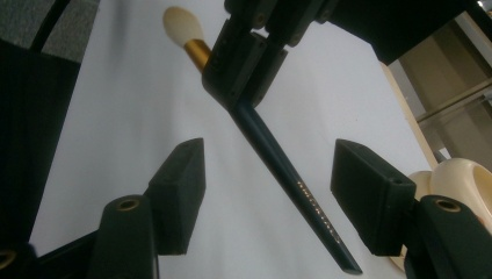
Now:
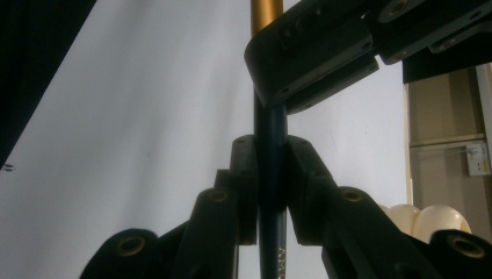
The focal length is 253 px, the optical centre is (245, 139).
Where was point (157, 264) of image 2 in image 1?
on the gripper
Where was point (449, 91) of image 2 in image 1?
[441, 51]
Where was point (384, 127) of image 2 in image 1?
[375, 108]
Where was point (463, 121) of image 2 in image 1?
[469, 72]
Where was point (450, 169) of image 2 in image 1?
[480, 122]
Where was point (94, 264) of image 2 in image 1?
on the gripper
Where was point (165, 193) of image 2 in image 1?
hidden
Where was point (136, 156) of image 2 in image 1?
hidden
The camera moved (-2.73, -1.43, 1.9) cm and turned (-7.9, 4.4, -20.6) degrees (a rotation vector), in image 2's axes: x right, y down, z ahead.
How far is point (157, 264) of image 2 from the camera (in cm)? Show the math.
Match in image 1: it moves with the camera, so can't triangulate
Estimated depth: about 5.6 cm
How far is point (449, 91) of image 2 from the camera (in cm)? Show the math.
Match in image 1: (441, 51)
Lens distortion: small
Corrected for the turn = (441, 51) rotated by (7.9, -4.4, 20.6) degrees = (442, 89)
Parallax in x = 442 - 449 = -7 px, too small to triangulate
Estimated depth: about 147.7 cm
